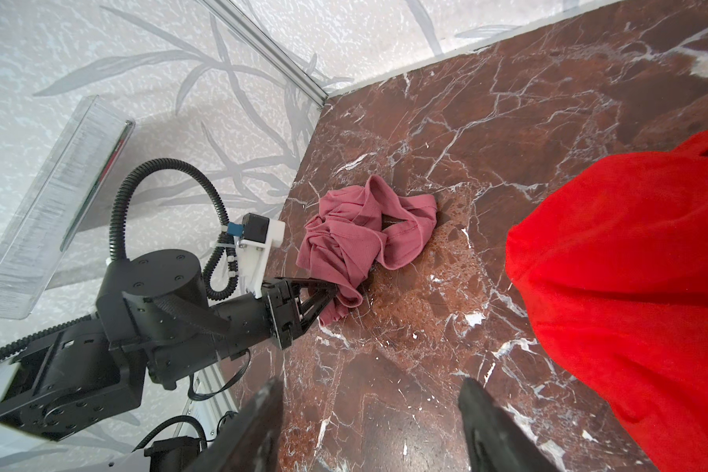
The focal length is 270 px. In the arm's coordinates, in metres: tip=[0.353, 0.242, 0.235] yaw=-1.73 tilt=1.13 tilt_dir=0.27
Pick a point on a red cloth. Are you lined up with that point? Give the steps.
Red cloth: at (630, 258)
Going straight down, the gripper lands at: (526, 389)
Gap right in the picture ≈ 0.098 m
Gap up in the picture ≈ 0.067 m
Picture right, in the arm's axes = (cos(yaw), sin(yaw)) = (cos(-1.73), sin(-1.73)) = (-0.159, -0.987)
Picture up, in the arm's axes = (-sin(yaw), cos(yaw)) = (0.987, -0.159)
Move = gap right × picture right + gap up × picture up = 0.098 × (-0.159, -0.987) + 0.067 × (0.987, -0.159) = (0.051, -0.107) m
Target = tip + move = (0.353, 0.242) + (0.051, -0.107) = (0.404, 0.135) m
Distance to move = √(0.051² + (-0.107)²) = 0.119 m
Lined up (within 0.02 m)? 0.119 ≥ 0.02, so no
